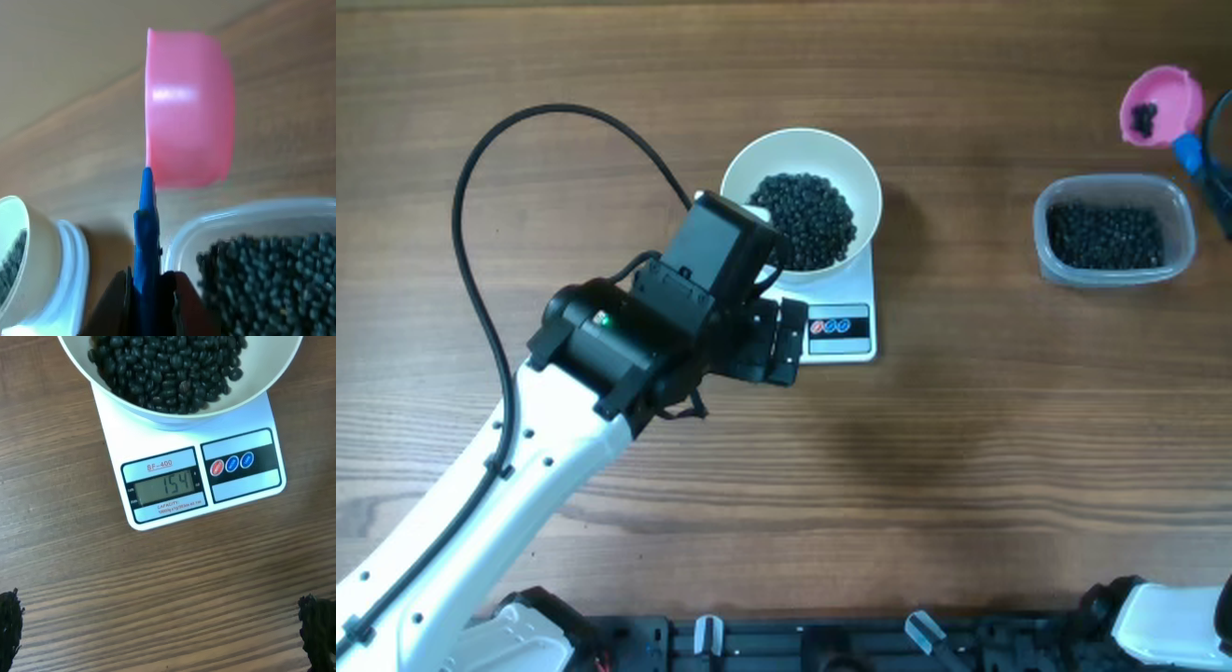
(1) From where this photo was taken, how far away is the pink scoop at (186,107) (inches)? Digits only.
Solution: 5.0
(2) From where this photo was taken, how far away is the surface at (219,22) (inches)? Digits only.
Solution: 17.8
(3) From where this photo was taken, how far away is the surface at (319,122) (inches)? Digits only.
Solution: 12.3
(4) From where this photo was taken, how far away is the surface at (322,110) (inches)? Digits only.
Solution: 12.4
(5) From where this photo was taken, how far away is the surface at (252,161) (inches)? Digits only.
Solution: 13.4
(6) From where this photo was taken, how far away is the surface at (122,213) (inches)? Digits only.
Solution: 16.9
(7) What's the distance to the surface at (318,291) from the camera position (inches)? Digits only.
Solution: 9.2
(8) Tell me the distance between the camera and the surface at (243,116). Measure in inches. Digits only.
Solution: 14.6
